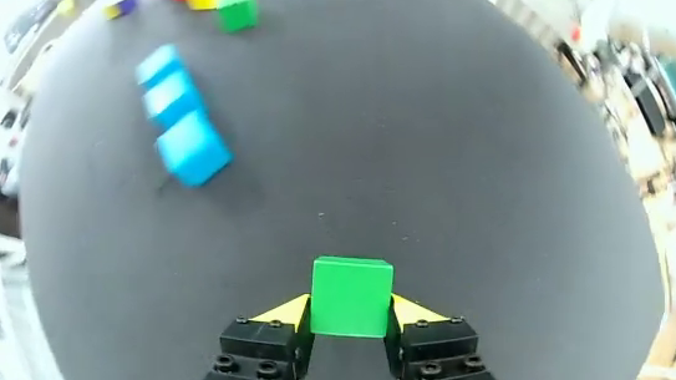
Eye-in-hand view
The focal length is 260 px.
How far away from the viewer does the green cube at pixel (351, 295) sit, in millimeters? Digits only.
99
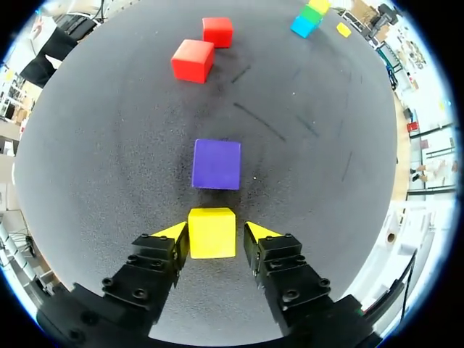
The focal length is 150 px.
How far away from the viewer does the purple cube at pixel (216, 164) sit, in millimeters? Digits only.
93
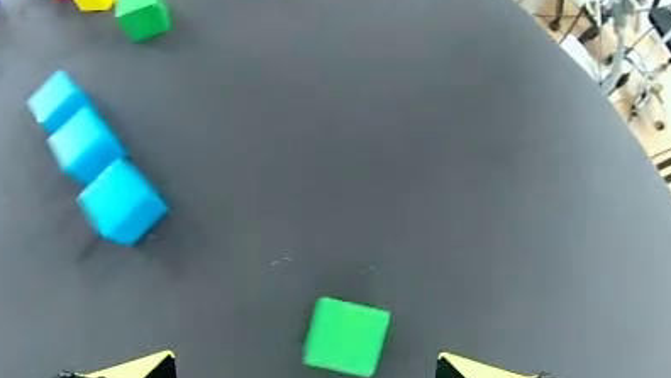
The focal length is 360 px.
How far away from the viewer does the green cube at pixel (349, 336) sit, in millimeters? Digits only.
152
